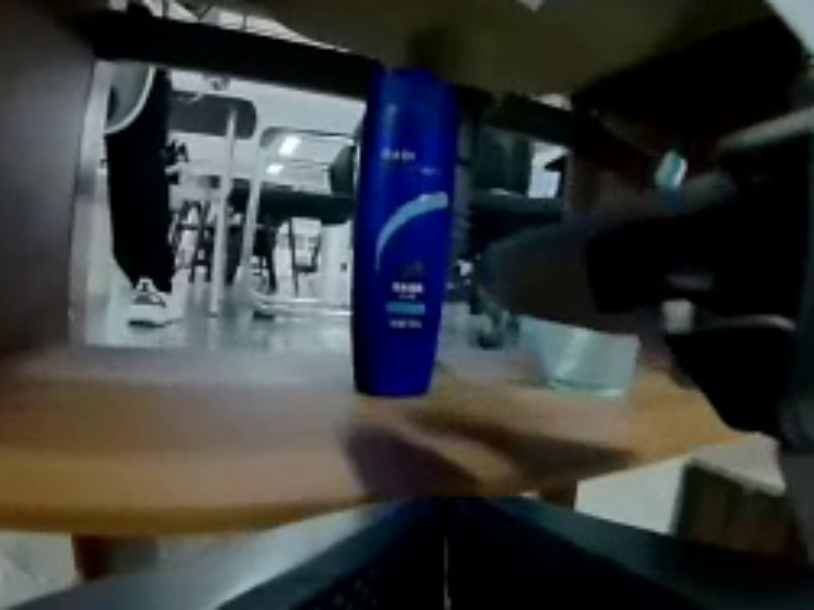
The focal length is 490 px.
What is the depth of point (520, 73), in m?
0.372
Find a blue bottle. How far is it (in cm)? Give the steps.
Pixel: (413, 121)
Opposite edges: (395, 395), (411, 68)
Size in the image = sqrt((411 - 395)^2 + (395 - 68)^2) = 327 px
Physical size: about 18.5 cm
Depth = focal length * physical size / size in the image = 490 * 18.5 / 327 = 27.7 cm
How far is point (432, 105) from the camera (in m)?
0.269
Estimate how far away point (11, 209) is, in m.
0.244
